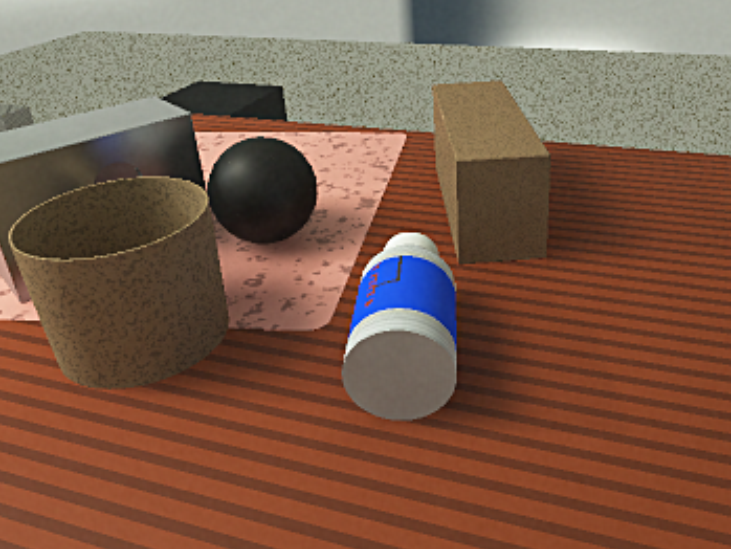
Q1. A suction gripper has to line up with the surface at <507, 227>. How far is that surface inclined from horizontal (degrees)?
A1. 90

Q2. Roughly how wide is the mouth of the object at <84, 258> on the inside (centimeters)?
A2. 8.4

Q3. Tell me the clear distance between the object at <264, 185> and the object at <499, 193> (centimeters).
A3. 8.3

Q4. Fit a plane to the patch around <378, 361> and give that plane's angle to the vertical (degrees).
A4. 0

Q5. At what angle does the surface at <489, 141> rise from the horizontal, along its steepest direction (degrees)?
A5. 0

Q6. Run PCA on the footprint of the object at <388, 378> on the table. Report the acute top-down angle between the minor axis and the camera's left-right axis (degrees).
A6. 9

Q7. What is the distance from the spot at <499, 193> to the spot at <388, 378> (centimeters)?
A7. 14.2

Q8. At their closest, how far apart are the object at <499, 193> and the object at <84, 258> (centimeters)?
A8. 13.0

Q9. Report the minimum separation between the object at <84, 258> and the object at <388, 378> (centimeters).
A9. 7.0

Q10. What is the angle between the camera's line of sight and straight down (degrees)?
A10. 59

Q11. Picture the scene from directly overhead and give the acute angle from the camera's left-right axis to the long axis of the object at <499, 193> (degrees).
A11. 90

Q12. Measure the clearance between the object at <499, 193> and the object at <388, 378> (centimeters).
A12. 3.1

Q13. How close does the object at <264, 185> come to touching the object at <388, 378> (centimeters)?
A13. 7.3

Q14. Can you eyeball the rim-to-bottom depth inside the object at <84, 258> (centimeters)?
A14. 6.8

